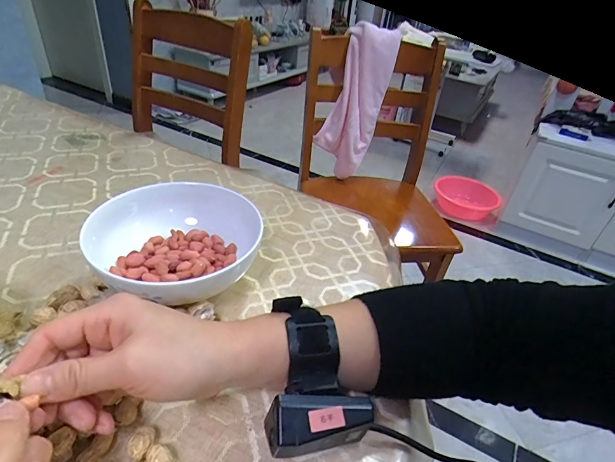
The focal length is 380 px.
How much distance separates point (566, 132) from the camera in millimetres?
1746

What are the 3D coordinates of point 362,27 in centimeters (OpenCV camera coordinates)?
(14.4, -53.2, 99.1)

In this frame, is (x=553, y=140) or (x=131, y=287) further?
(x=553, y=140)

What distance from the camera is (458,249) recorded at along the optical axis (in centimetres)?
105.1

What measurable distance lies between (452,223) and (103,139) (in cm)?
177.0

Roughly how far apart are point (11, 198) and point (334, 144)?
875 millimetres

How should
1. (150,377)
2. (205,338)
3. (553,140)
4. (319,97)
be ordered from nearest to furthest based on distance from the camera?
(150,377), (205,338), (319,97), (553,140)

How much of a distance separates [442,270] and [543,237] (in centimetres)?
100.3

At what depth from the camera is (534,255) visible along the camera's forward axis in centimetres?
181.2

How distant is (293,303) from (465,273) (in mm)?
1625

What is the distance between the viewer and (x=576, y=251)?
1.783 meters

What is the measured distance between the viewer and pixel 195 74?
3.791 ft

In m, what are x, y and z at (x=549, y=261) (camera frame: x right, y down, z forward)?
(1.151, 0.143, 1.797)

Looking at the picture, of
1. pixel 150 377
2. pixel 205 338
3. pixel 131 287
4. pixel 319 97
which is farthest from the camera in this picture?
pixel 319 97

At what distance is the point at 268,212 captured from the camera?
499 millimetres

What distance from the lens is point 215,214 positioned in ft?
1.359

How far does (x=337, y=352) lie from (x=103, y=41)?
2.812 m

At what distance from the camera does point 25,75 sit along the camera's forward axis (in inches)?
44.69

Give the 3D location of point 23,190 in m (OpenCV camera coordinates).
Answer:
(-0.364, -0.052, 0.485)

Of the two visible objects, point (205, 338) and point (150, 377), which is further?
point (205, 338)

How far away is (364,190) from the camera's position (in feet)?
3.912

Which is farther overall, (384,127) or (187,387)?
(384,127)

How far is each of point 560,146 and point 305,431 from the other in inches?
76.08
